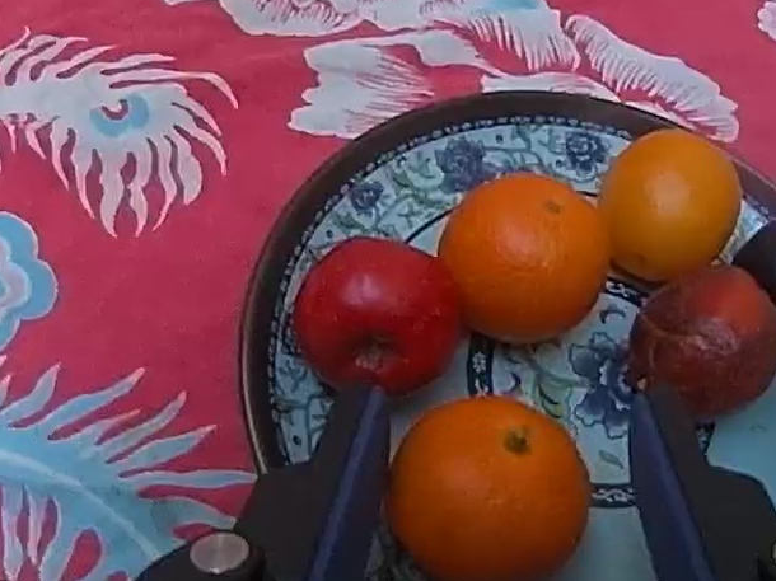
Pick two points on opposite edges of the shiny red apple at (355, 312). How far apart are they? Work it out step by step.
Actual size ≈ 3.1 cm
Opposite edges: (293, 306), (462, 324)
Size in the image = √((462 - 293)² + (324 - 306)²) = 170 px
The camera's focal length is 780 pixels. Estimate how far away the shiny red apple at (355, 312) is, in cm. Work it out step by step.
Distance from the camera = focal length × actual size / size in the image = 780 × 3.1 / 170 = 14.2 cm
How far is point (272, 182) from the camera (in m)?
0.179
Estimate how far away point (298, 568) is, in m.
0.077
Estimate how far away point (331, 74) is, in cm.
20.5
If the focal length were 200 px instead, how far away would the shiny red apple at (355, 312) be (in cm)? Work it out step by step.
Distance from the camera = focal length × actual size / size in the image = 200 × 3.1 / 170 = 3.6 cm
